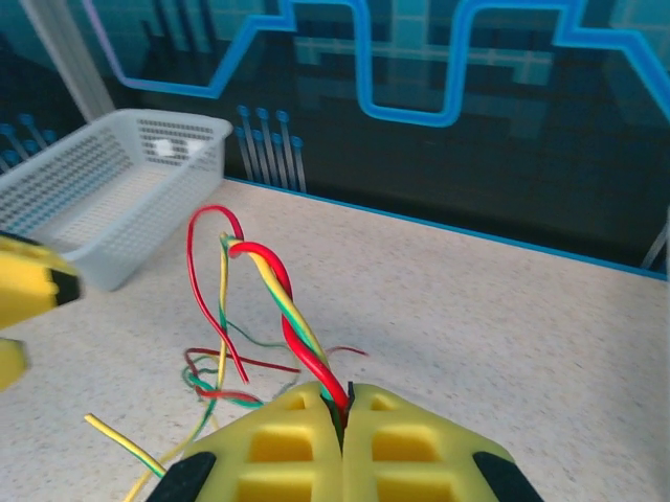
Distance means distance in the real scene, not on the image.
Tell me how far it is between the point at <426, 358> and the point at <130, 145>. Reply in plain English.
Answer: My estimate is 653 mm.
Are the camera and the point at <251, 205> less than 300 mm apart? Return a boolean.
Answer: False
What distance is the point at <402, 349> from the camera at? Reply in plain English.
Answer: Its depth is about 452 mm.
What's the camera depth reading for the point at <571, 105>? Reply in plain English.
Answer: The camera is 436 mm from the point at <571, 105>.
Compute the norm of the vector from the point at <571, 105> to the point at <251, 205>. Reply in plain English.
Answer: Best guess: 461 mm.
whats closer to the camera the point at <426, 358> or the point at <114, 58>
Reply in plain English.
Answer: That would be the point at <426, 358>.
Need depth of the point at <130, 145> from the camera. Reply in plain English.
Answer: That's 755 mm.
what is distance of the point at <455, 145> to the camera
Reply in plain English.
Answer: The point at <455, 145> sits about 526 mm away.
